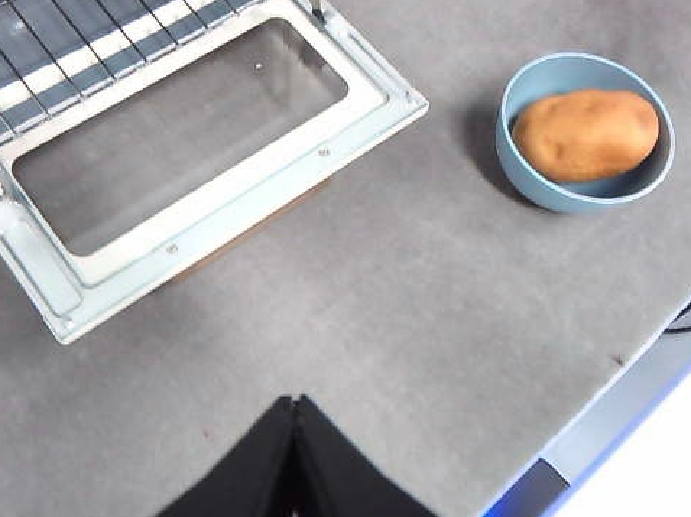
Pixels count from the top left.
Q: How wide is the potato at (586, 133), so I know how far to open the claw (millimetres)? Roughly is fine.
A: about 63 mm
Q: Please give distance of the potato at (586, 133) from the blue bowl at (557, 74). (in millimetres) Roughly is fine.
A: about 62 mm
